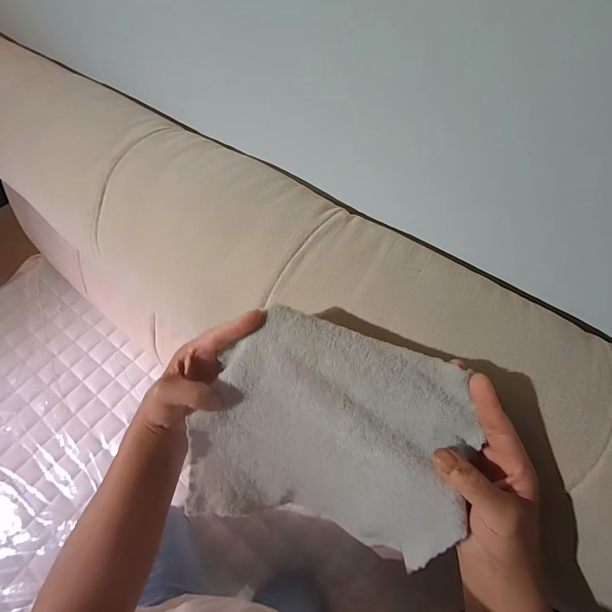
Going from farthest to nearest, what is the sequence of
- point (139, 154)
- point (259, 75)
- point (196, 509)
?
point (259, 75) > point (139, 154) > point (196, 509)

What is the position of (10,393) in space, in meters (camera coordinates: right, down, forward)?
(-0.898, 0.267, 0.935)

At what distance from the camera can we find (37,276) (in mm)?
1165

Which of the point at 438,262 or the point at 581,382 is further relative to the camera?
the point at 438,262

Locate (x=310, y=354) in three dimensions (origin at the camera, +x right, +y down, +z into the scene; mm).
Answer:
(4, 44, 280)

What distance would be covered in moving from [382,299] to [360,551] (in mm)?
731

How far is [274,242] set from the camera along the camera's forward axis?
361mm

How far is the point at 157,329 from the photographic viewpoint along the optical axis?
0.701 m

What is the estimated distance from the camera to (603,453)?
9.73 inches

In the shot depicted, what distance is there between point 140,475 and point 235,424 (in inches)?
4.04

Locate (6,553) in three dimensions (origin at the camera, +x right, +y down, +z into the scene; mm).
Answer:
(-726, 601, 747)

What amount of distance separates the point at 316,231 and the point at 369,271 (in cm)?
8.2

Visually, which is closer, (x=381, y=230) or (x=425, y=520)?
(x=425, y=520)

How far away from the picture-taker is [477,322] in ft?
0.978

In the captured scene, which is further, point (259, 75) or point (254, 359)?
point (259, 75)

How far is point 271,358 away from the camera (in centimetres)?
28.5

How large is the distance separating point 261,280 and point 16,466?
0.982 meters

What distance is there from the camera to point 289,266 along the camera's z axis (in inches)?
13.76

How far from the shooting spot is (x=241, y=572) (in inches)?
28.75

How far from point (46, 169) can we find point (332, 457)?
74.5cm

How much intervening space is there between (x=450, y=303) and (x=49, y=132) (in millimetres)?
726

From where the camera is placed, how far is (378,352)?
27.1 centimetres

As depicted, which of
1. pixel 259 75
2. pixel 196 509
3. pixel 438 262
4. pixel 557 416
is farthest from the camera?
pixel 259 75
